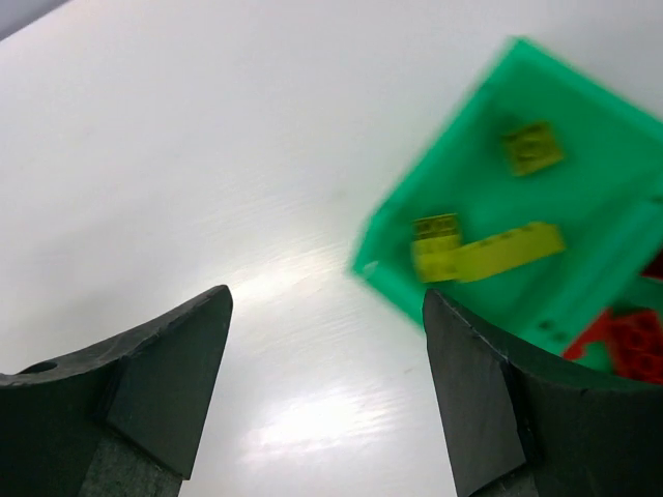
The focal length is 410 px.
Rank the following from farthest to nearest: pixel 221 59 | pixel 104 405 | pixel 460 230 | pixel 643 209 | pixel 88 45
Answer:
1. pixel 88 45
2. pixel 221 59
3. pixel 460 230
4. pixel 643 209
5. pixel 104 405

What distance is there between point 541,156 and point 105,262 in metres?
0.40

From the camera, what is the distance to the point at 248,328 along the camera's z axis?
1.168ft

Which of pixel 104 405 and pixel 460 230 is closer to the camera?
pixel 104 405

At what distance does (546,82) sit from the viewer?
0.24 m

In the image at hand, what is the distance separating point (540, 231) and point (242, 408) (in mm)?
279

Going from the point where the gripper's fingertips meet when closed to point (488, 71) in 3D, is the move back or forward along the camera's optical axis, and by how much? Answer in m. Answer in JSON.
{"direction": "forward", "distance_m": 0.091}

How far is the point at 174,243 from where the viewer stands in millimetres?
380

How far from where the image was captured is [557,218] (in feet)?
0.96

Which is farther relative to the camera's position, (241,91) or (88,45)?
(88,45)

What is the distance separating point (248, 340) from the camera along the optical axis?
1.167 feet

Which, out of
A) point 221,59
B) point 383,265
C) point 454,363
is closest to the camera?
point 454,363

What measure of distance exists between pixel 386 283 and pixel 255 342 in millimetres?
140

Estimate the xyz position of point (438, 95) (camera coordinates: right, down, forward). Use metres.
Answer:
(0.079, -0.120, 0.322)

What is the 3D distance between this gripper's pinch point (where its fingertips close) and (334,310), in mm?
190

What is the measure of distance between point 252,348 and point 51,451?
0.30 m

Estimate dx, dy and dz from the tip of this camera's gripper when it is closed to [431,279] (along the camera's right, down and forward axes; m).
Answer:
(0.072, 0.005, 0.149)

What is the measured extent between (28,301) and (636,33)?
0.60 m

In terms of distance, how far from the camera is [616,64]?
11.42 inches

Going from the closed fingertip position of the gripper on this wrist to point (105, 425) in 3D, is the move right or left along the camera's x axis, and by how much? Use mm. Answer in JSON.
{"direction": "left", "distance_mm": 37}

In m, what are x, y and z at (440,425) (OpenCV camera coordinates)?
(0.078, 0.137, 0.311)

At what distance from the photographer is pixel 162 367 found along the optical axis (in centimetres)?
9.5

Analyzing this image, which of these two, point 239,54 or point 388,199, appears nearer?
point 388,199

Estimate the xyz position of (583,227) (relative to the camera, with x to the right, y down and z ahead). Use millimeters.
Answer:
(175, -14, 289)

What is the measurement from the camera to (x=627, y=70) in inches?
11.34

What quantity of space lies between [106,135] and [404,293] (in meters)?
0.34

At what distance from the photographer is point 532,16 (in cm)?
30.6
